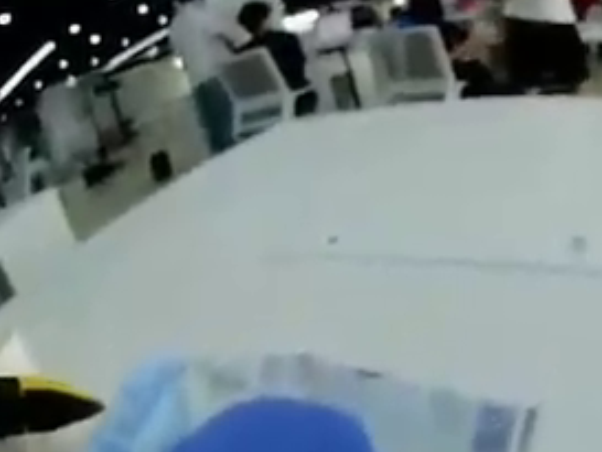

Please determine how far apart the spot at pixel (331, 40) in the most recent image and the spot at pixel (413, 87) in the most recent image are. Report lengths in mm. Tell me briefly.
I get 1304 mm.

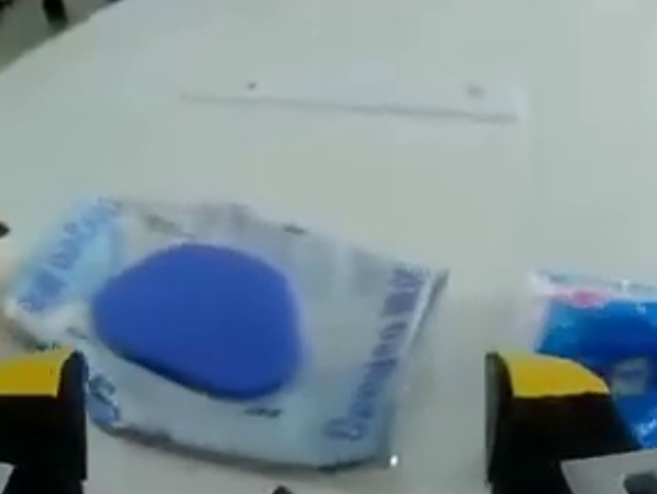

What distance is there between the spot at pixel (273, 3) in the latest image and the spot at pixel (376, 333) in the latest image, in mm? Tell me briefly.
About 558 mm.

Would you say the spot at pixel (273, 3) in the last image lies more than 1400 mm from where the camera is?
No

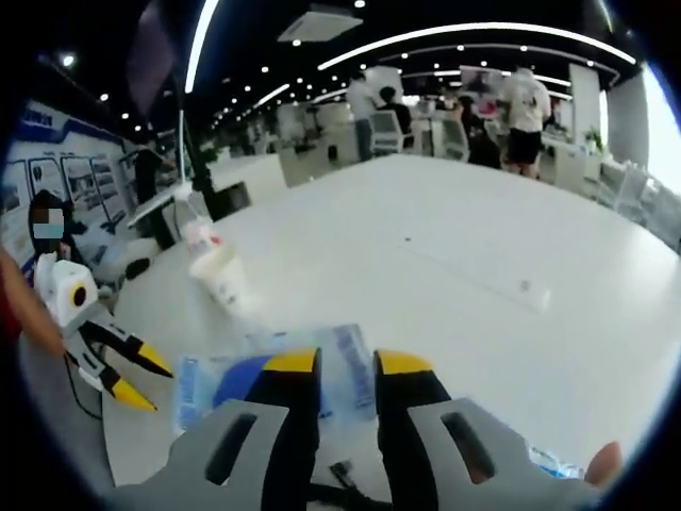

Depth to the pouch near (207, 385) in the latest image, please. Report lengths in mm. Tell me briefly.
Approximately 171 mm.

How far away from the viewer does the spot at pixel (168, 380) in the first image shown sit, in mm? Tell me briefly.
Approximately 245 mm.

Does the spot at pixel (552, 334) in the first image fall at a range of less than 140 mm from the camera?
No

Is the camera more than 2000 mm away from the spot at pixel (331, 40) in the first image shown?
Yes

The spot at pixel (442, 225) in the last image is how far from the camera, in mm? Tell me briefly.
Roughly 379 mm.

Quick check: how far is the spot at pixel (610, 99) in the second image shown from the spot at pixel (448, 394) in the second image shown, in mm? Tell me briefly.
It's about 274 mm.

